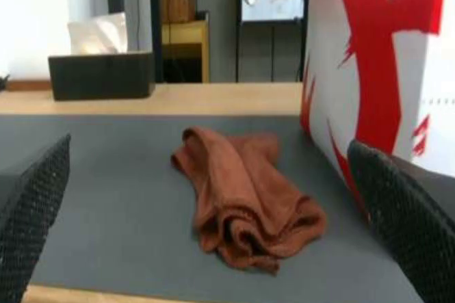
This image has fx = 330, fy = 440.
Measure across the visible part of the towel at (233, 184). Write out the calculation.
Real size ~ 16.5 cm
Opposite edges: (196, 127), (281, 259)
Size in pixels = sqrt((281 - 196)**2 + (259 - 127)**2) = 157 px
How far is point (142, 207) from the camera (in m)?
0.35
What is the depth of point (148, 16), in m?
1.36
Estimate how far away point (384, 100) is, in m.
0.28
